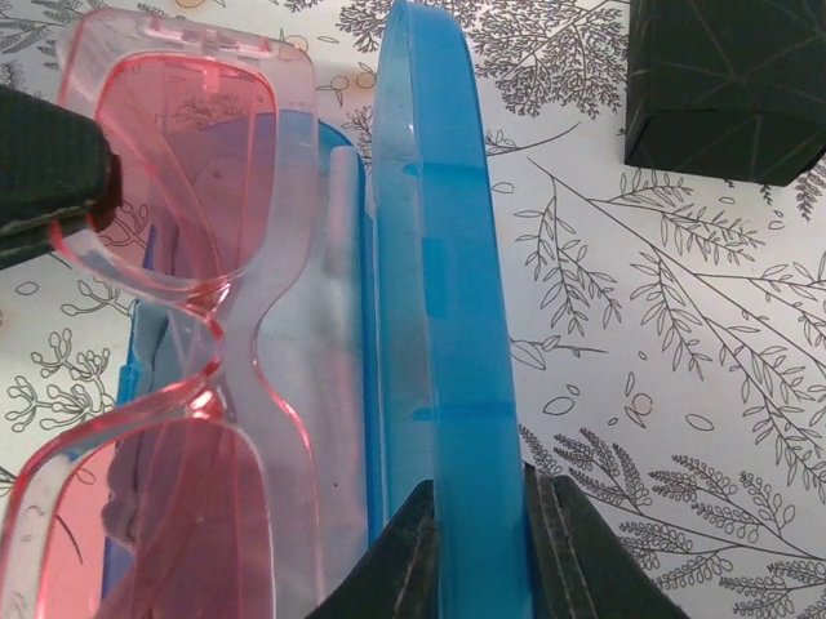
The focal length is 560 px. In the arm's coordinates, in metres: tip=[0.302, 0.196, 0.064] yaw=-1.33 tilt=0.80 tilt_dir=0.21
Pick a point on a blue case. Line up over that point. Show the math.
Blue case: pixel (448, 271)
Spot straight below the gripper: (498, 511)
Offset right in the picture ≈ -0.008 m
Offset up in the picture ≈ 0.035 m
Picture right, in the arm's axes = (cos(yaw), sin(yaw)) = (cos(-1.33), sin(-1.33)) = (0.238, -0.971)
Picture up, in the arm's axes = (-sin(yaw), cos(yaw)) = (0.971, 0.238)
Move = offset right × picture right + offset up × picture up = -0.008 × (0.238, -0.971) + 0.035 × (0.971, 0.238) = (0.032, 0.016) m
Goal = tip + move = (0.302, 0.196) + (0.032, 0.016) = (0.334, 0.212) m
Distance to move = √(0.032² + 0.016²) = 0.036 m
Lined up to begin with (within 0.02 m)? 0.036 ≥ 0.02, so no
